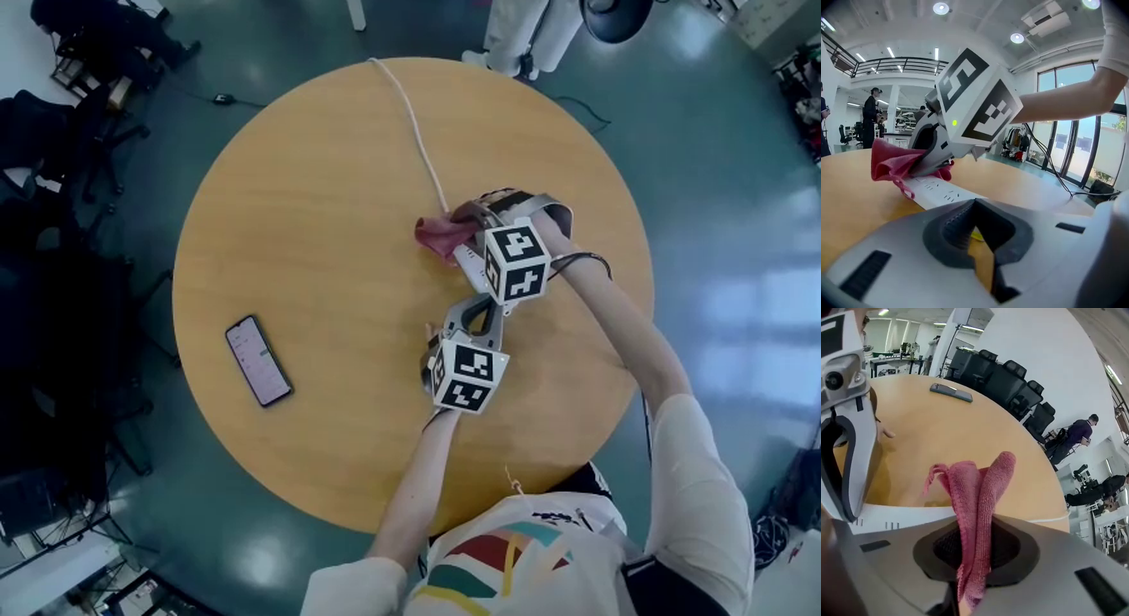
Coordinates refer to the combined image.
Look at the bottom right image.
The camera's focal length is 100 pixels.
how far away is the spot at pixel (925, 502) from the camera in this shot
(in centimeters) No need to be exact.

13 cm

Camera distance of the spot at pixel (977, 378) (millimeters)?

1041 mm

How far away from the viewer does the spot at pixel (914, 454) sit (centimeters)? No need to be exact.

16 cm

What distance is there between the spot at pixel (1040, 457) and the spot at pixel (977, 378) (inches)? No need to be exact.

50 in

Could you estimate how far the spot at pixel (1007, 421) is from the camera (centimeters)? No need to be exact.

43 cm

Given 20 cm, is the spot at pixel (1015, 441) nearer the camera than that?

no

